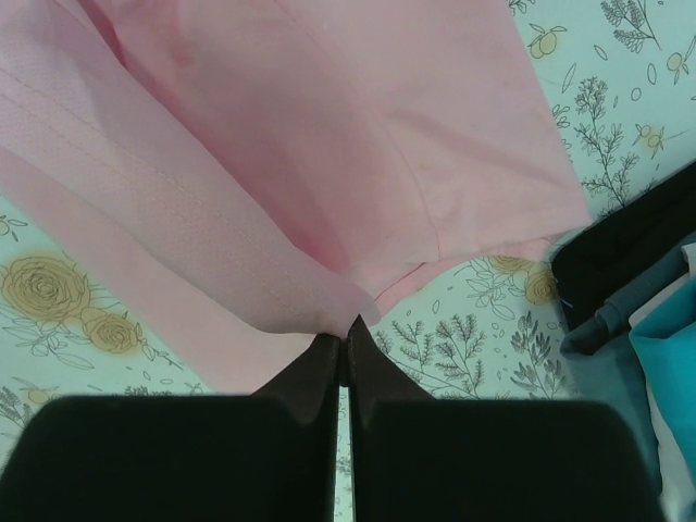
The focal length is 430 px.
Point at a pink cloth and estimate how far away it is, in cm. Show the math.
Position in the image: (286, 162)
Endpoints: (8, 195), (582, 195)
Size in pixels = 582 - 8 = 574 px
Physical size ≈ 28.8 cm
Depth = focal length × physical size / size in pixels = 430 × 28.8 / 574 = 21.6 cm
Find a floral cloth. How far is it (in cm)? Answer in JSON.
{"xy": [480, 334], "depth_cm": 28.4}
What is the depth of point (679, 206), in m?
0.238
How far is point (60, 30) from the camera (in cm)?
14.7
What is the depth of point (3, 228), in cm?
20.7
